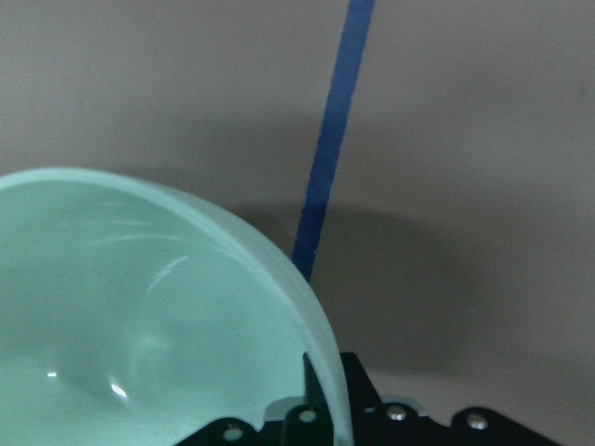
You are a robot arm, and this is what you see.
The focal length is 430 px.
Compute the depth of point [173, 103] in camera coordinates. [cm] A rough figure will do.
The estimated depth of point [173, 103] from the camera is 18 cm.

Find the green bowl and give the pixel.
[139, 325]

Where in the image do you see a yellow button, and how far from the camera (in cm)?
This image doesn't seem to have a yellow button in it.

